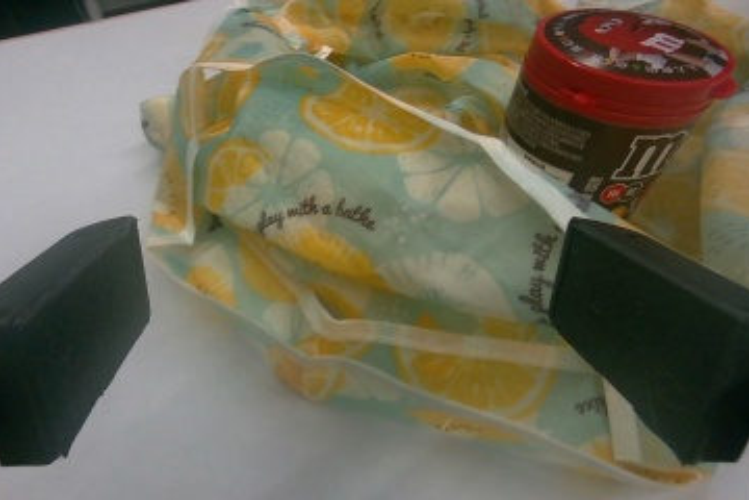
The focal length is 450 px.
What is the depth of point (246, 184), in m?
0.157
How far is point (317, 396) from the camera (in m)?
0.142
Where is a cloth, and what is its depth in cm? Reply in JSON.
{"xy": [348, 209], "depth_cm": 13.9}
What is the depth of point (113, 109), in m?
0.264
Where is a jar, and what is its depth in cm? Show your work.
Position in the image: (621, 103)
Edges: (530, 42), (683, 139)
Apparent span = sqrt((683 - 530)**2 + (139 - 42)**2) = 181 px
Actual span ~ 6.4 cm
Distance = focal length * actual span / apparent span = 450 * 6.4 / 181 = 15.9 cm
